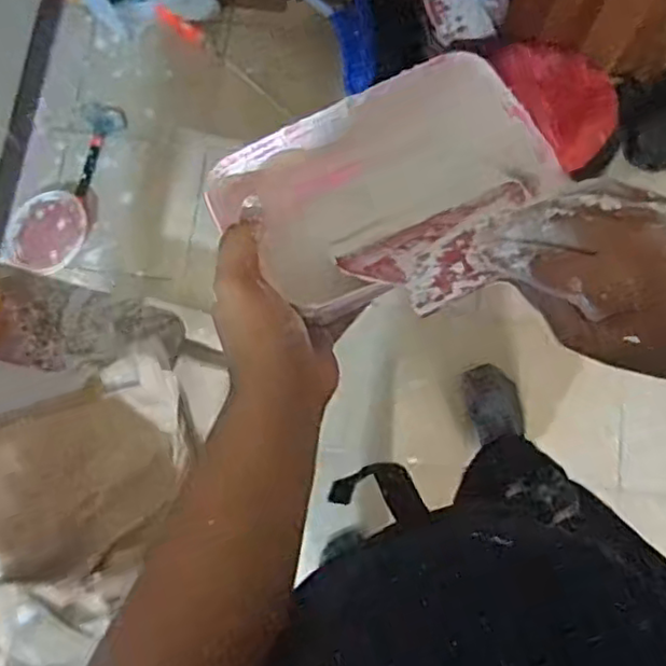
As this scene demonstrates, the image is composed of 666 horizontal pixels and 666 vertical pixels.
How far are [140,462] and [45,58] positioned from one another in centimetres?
132.7

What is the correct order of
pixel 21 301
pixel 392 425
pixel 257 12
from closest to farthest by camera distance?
1. pixel 21 301
2. pixel 392 425
3. pixel 257 12

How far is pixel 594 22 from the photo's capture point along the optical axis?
1333 mm

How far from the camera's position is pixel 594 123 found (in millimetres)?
1372

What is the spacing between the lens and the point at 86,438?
0.444 m

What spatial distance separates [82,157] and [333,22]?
588mm

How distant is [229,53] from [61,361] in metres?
1.022

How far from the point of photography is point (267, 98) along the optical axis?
1.489 m

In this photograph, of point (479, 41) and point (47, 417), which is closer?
point (47, 417)

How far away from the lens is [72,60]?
1.468 m

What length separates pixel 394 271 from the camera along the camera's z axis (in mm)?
381

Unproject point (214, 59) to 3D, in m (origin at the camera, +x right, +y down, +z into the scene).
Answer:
(-0.259, -0.602, 1.474)

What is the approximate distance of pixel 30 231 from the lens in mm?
1367

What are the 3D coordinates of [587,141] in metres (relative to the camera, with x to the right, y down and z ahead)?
(0.521, -0.393, 1.369)

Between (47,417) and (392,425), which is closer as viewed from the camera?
(47,417)

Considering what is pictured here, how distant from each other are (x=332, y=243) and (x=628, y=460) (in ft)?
3.457

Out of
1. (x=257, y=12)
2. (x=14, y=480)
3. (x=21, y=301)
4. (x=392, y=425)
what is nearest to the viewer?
(x=14, y=480)

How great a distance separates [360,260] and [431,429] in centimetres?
104.5

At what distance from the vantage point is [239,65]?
4.831 feet

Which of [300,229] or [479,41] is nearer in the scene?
[300,229]

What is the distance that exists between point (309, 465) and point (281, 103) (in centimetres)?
124.3

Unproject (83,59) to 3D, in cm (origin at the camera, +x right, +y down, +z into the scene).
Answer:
(-54.1, -59.6, 146.6)

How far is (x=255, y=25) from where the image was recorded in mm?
1435
